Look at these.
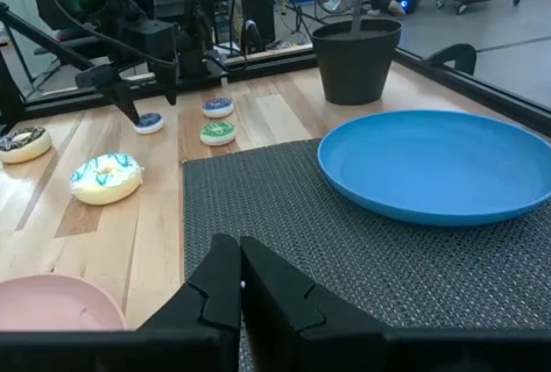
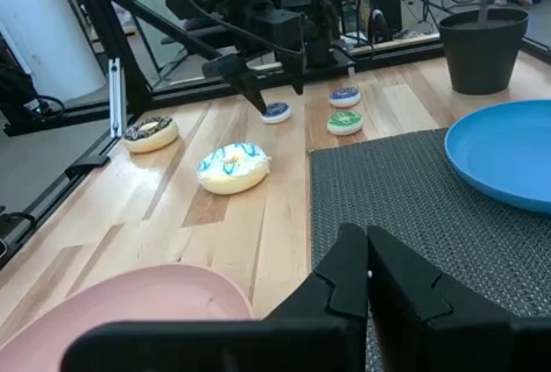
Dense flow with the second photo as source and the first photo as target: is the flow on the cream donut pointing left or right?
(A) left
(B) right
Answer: (A)
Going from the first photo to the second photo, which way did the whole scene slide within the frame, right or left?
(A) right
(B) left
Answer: (A)
